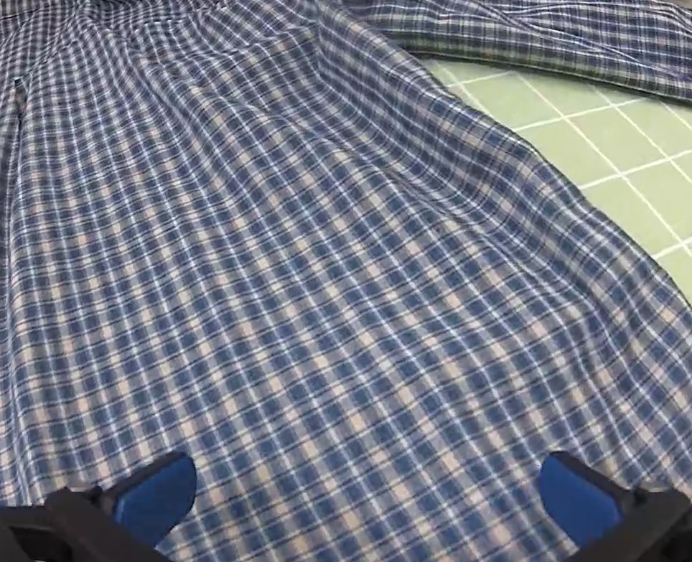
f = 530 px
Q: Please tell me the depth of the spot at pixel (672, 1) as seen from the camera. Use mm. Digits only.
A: 331
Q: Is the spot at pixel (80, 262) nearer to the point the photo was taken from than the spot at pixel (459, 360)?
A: no
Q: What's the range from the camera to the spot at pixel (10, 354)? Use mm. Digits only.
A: 182
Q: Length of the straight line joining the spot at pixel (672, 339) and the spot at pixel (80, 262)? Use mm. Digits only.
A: 232
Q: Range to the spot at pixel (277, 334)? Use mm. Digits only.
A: 186
